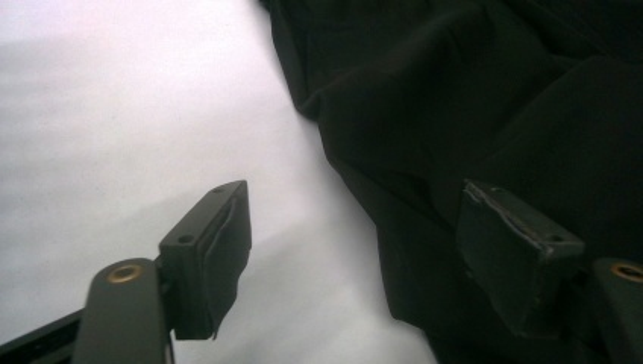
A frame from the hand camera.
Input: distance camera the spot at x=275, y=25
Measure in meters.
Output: 0.188 meters
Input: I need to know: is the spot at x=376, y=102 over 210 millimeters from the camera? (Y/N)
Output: N
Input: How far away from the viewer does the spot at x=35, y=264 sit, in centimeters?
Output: 11.2 centimeters
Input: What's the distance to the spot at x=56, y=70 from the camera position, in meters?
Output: 0.155 meters
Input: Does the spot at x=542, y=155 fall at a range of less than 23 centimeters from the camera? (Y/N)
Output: Y
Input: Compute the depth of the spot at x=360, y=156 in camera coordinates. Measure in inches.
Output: 5.3 inches
